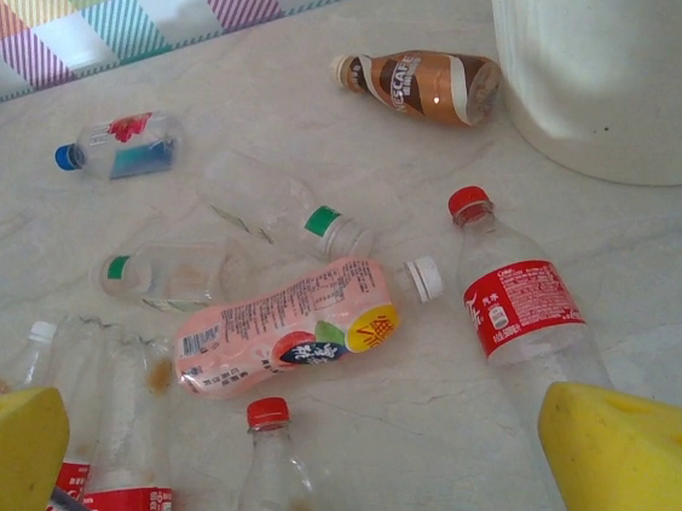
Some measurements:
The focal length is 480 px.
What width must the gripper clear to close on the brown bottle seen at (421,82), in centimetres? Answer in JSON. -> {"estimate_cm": 5.6}
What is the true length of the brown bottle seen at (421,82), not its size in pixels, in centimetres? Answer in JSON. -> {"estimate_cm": 15.6}
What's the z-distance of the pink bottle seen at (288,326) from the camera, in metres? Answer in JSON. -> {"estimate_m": 0.335}
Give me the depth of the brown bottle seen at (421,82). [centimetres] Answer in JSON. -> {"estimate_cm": 40.0}
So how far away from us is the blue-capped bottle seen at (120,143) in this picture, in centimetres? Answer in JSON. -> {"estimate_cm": 51.5}
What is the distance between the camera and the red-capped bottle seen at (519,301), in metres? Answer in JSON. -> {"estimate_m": 0.290}
